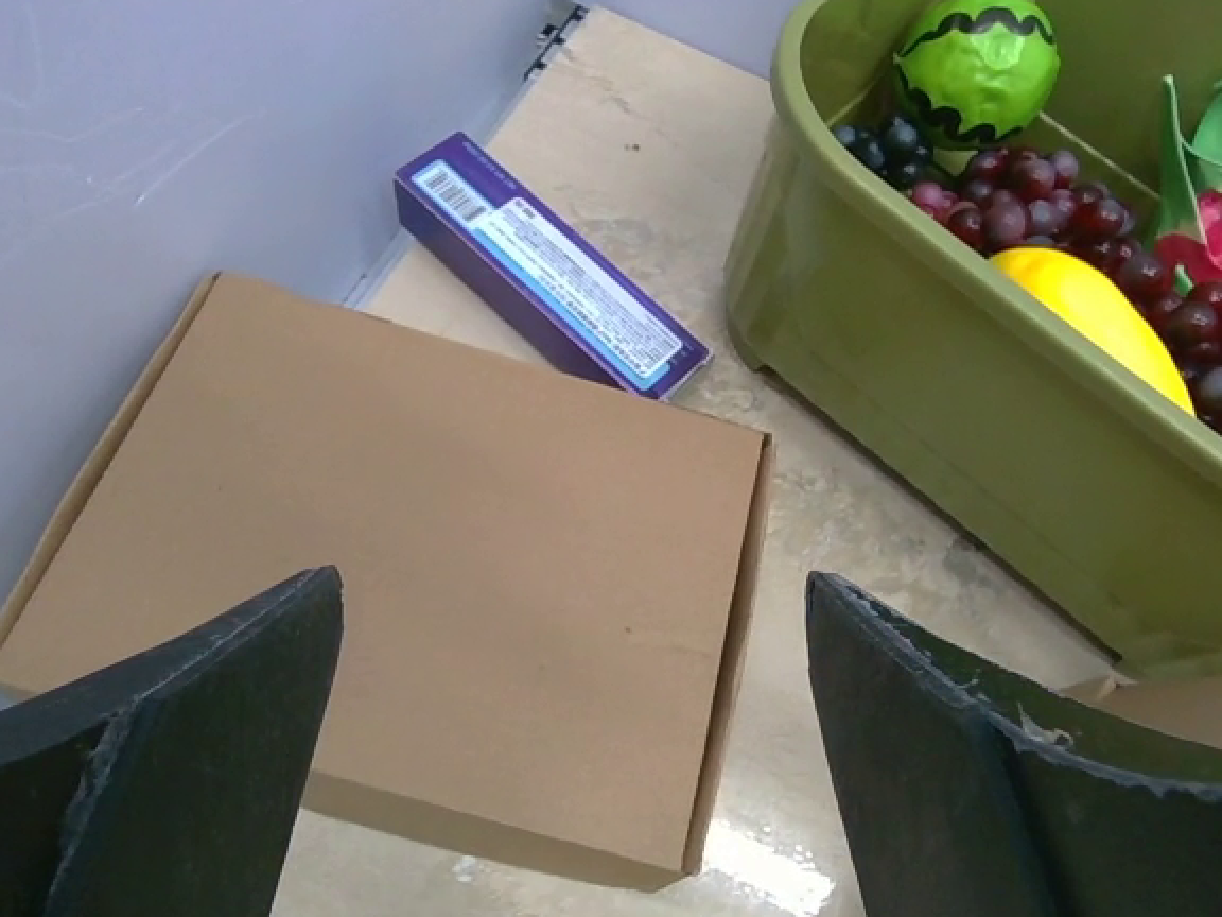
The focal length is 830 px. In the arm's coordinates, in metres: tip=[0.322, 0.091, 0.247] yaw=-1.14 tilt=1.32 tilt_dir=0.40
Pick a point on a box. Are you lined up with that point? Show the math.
Box: at (544, 538)
Spot straight below the gripper: (521, 738)
Error right in the picture ≈ 0.005 m
Error up in the picture ≈ 0.077 m
Picture right, in the arm's axes = (cos(yaw), sin(yaw)) = (cos(-1.14), sin(-1.14)) = (0.418, -0.909)
Picture up, in the arm's axes = (-sin(yaw), cos(yaw)) = (0.909, 0.418)
Move = error right × picture right + error up × picture up = 0.005 × (0.418, -0.909) + 0.077 × (0.909, 0.418) = (0.072, 0.028) m
New position = tip + move = (0.322, 0.091) + (0.072, 0.028) = (0.394, 0.119) m
Length of the move = √(0.072² + 0.028²) = 0.077 m
Lined up (within 0.02 m)? 0.077 ≥ 0.02, so no
